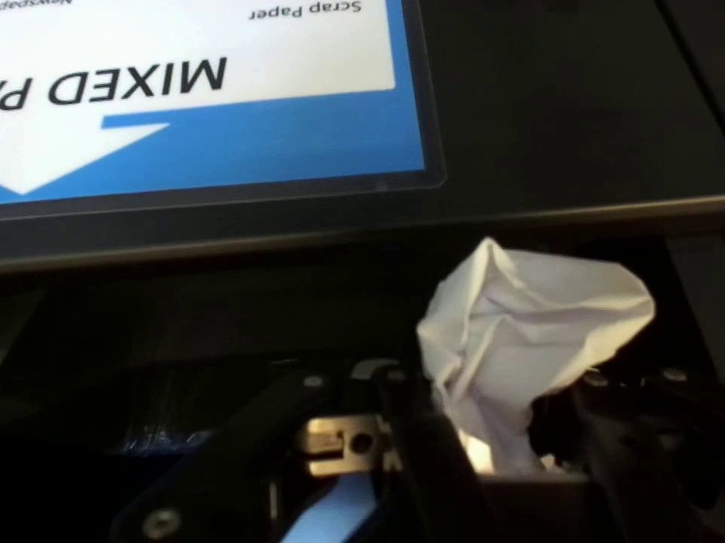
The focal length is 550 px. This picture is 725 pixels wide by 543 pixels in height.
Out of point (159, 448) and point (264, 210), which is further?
point (159, 448)

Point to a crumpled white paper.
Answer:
(526, 325)

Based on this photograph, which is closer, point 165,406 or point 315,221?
point 315,221

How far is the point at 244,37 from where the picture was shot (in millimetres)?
222

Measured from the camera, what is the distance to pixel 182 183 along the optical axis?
18.8cm

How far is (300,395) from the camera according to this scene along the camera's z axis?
11.6cm

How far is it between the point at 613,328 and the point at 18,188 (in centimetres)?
19.4

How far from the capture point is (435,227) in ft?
0.581

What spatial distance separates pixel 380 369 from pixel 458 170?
83 mm

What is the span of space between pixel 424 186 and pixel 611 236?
6.4 cm

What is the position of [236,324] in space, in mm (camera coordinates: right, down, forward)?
(-129, 55, 564)

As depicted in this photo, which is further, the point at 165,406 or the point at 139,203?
the point at 165,406

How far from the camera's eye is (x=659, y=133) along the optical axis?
0.186 metres

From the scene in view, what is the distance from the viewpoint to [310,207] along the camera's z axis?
0.593 ft

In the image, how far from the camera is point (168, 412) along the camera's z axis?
55.0 cm

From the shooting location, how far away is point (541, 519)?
0.288 feet

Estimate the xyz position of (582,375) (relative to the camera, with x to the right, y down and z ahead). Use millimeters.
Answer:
(50, 24, 128)

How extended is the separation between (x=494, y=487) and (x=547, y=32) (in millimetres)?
178
